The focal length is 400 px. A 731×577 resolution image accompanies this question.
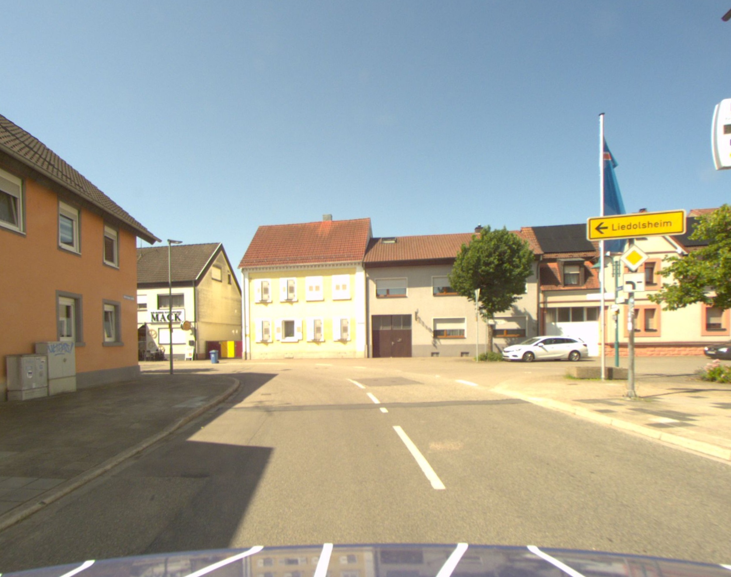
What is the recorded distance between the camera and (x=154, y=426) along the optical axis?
6839mm

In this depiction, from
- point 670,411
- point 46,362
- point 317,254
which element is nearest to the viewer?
point 670,411

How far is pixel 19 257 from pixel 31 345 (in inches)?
89.5

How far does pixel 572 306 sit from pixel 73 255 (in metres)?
28.3

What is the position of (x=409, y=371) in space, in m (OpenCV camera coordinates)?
(2.07, 4.09, 19.36)

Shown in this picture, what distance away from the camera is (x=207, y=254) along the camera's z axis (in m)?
34.7

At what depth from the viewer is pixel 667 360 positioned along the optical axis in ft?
80.2

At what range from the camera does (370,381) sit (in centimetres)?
1528

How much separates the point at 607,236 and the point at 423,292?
20164 millimetres

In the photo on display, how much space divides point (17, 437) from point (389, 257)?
25751 mm

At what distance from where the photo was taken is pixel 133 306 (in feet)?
50.1

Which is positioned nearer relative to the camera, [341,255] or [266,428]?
[266,428]

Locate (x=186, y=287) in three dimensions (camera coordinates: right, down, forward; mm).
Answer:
(-14456, -101, 31152)

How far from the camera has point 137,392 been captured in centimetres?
1143

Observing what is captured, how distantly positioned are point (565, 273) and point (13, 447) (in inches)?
1188

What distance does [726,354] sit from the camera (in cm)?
2396

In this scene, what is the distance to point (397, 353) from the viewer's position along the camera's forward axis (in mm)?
29378

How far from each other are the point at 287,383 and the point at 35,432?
9137 mm

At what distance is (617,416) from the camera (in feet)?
26.2

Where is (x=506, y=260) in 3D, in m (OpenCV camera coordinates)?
(8.01, -1.47, 24.30)

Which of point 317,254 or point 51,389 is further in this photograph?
point 317,254

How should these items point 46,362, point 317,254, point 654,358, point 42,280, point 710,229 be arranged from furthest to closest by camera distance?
point 317,254, point 654,358, point 710,229, point 42,280, point 46,362

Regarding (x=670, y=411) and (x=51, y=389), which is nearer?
(x=670, y=411)
